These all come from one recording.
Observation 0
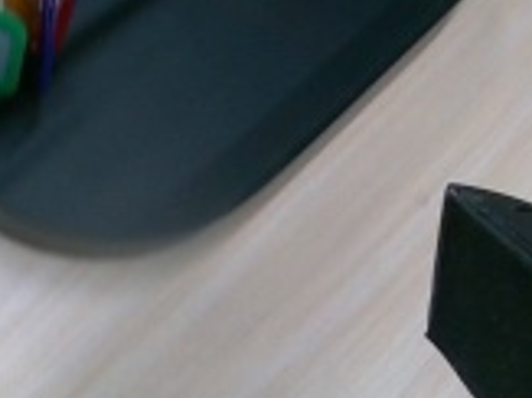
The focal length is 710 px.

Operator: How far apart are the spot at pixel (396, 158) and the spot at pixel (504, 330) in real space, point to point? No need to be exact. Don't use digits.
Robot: two hundred twenty-three millimetres
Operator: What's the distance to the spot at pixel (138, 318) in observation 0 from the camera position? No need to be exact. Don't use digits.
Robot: two hundred forty-one millimetres
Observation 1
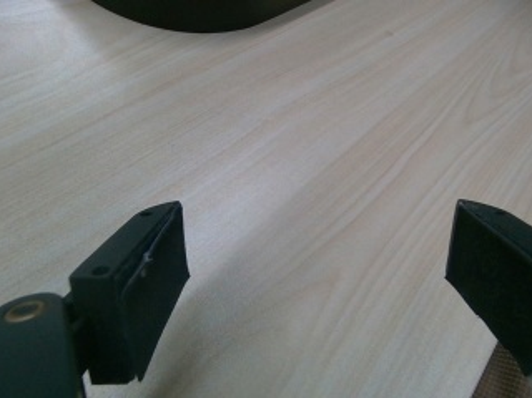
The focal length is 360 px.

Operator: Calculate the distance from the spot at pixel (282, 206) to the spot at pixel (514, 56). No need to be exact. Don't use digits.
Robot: two hundred forty millimetres
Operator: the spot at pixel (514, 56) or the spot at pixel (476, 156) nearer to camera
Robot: the spot at pixel (476, 156)
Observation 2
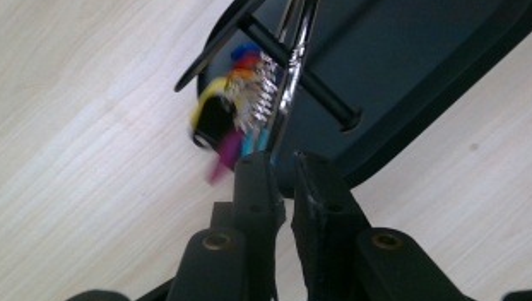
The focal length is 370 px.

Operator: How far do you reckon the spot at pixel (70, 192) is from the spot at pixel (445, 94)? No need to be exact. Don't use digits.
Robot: two hundred ninety-six millimetres
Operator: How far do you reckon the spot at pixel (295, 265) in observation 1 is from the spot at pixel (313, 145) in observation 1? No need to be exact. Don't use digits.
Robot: sixty-six millimetres
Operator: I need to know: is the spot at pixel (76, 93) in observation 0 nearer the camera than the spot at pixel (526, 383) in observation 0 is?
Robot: no
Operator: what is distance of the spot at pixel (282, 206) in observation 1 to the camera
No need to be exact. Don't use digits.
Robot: one hundred sixty-three millimetres
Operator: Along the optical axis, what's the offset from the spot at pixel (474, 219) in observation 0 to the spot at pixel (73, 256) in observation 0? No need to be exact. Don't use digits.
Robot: one hundred forty millimetres
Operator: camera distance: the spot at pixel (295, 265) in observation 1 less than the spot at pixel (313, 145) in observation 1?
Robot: yes
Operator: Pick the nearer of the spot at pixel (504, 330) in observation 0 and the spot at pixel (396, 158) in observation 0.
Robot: the spot at pixel (504, 330) in observation 0
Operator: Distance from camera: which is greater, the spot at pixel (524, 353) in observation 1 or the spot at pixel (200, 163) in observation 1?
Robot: the spot at pixel (200, 163) in observation 1
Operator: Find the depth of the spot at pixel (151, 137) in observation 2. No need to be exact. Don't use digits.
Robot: two hundred seventy-four millimetres
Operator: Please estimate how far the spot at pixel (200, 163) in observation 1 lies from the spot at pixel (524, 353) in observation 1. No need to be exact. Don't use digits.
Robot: one hundred thirty-four millimetres
